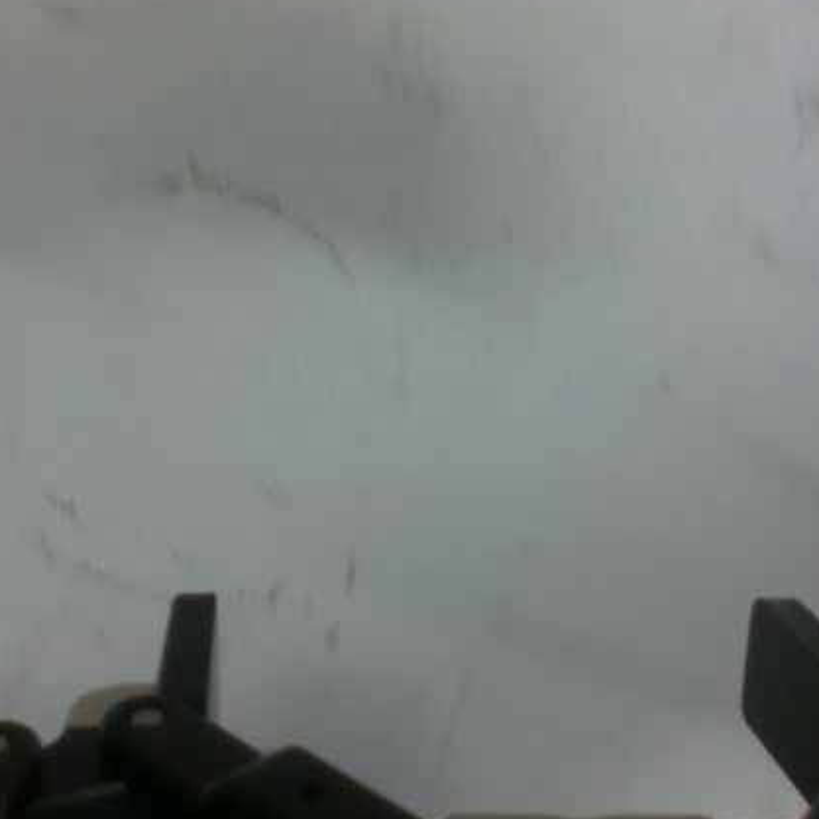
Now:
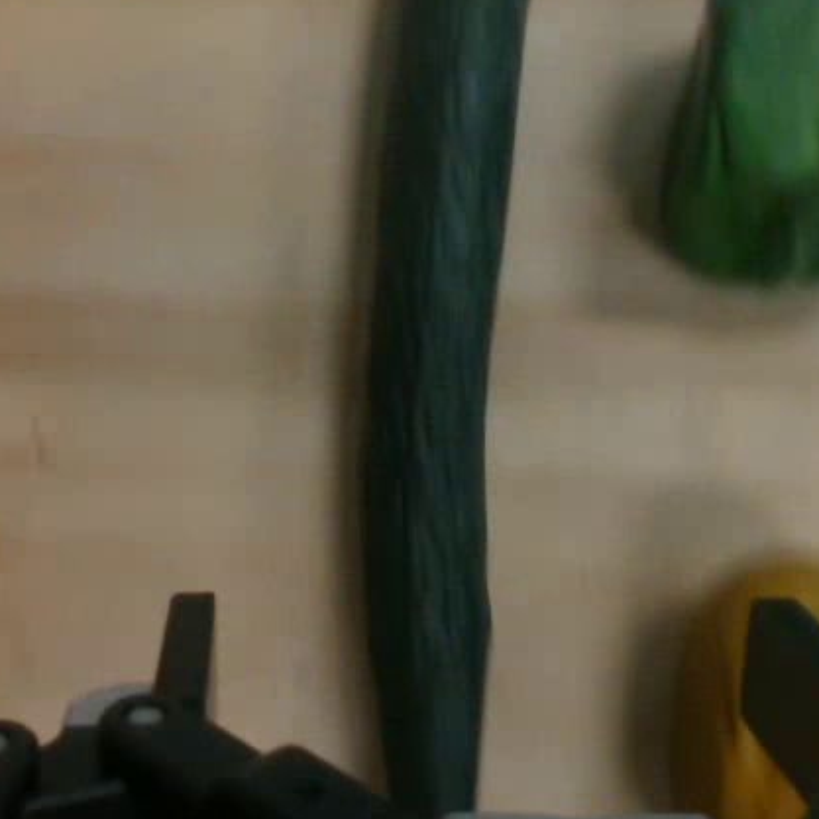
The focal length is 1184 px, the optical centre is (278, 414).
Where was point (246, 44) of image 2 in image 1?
out of view
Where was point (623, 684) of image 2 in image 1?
out of view
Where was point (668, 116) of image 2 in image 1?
out of view
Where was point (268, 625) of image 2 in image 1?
out of view
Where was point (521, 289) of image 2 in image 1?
out of view
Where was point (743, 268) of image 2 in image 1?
out of view
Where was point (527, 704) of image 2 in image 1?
out of view
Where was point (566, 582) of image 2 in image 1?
out of view
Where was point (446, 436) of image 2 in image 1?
out of view
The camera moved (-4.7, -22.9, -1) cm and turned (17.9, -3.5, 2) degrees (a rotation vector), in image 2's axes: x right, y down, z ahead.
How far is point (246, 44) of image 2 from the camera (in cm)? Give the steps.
Match in image 1: out of view, so can't triangulate
Depth by eye ≈ 38.4 cm
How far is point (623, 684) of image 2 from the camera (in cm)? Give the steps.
Match in image 1: out of view, so can't triangulate
Depth by eye ≈ 34.5 cm
